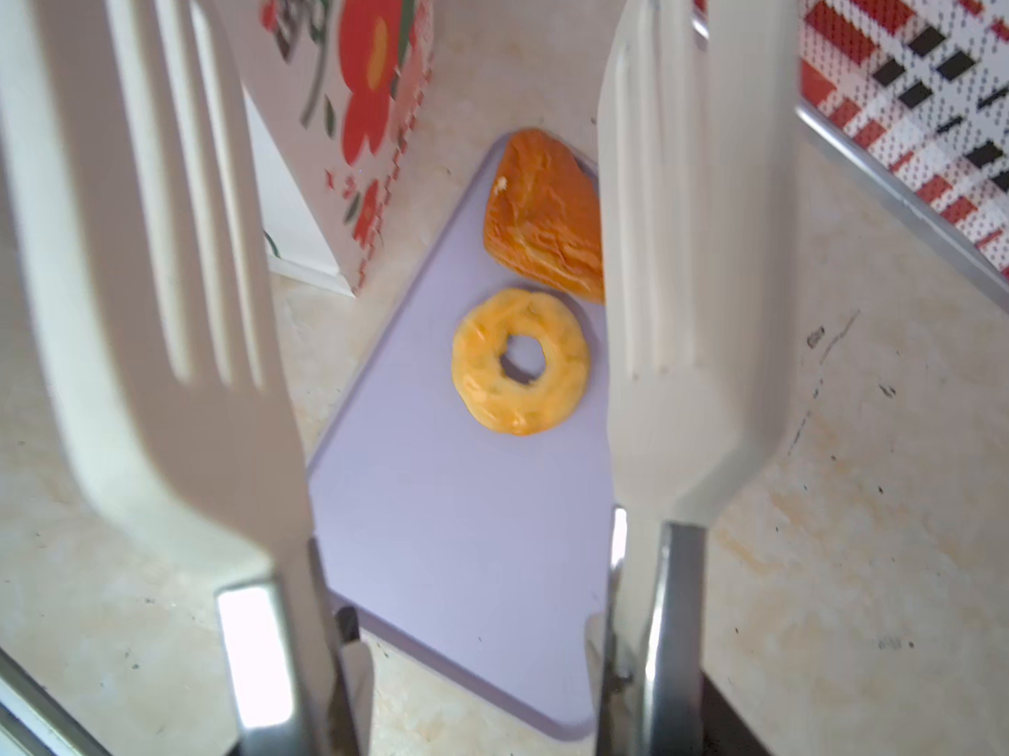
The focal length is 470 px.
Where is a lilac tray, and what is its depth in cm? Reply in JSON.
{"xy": [461, 516], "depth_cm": 34.4}
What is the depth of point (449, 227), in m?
0.379
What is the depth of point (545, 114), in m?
0.408
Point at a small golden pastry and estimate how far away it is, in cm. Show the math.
Pixel: (511, 407)
Endpoints: (484, 302), (558, 423)
Size in the image = √((558 - 484)² + (423 - 302)²) = 142 px
Real size ≈ 9.9 cm
Depth = focal length × real size / size in the image = 470 × 9.9 / 142 = 32.8 cm
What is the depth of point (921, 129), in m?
0.430
